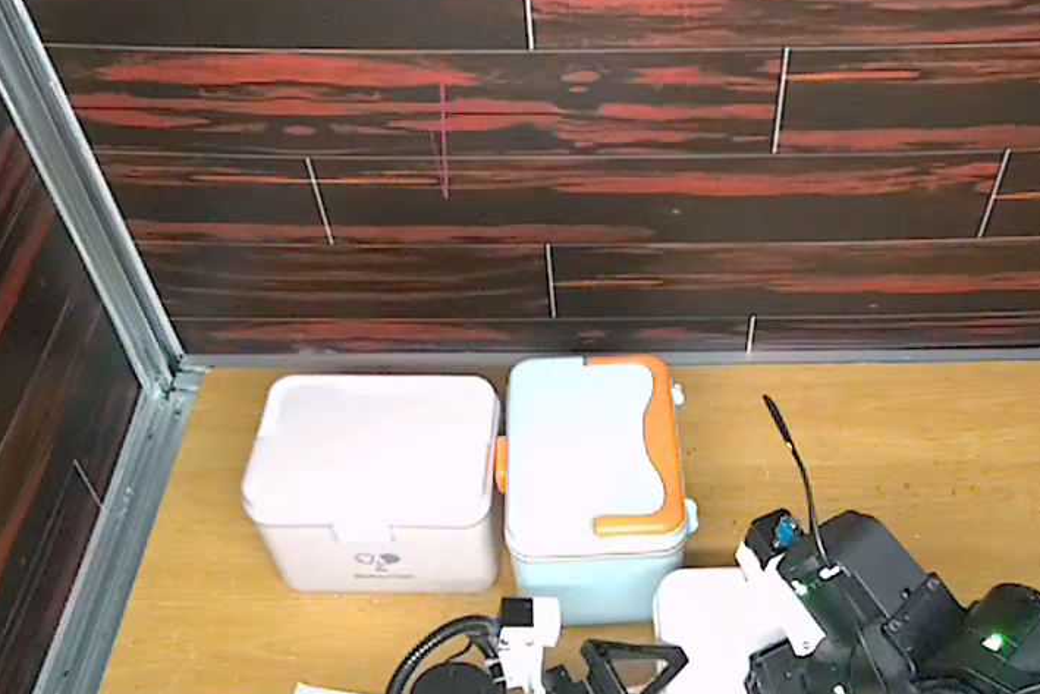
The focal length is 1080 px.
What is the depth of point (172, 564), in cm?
106.6
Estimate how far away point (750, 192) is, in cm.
107.1
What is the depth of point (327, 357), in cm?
126.3
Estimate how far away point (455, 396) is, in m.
1.004
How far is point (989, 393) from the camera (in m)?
1.194
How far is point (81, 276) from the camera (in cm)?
111.6
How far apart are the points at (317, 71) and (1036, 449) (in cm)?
81.0
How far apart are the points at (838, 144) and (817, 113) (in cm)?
4.8
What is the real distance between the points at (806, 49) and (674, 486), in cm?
40.3
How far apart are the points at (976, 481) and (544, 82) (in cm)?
59.0
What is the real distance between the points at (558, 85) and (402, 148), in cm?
16.6
